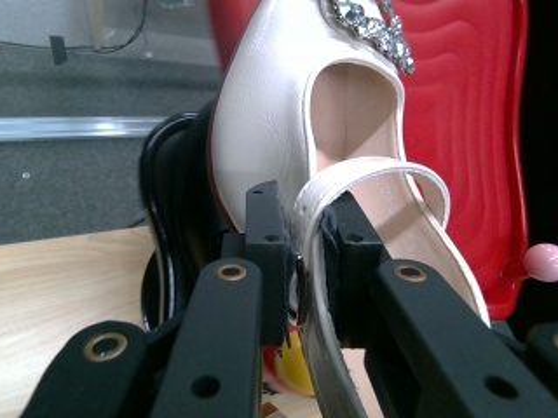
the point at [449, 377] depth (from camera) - 0.053 meters
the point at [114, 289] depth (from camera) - 0.483 meters
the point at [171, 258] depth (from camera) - 0.367 meters
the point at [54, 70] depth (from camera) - 1.325 meters
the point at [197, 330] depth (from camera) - 0.060 meters
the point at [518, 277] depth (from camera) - 0.334 meters
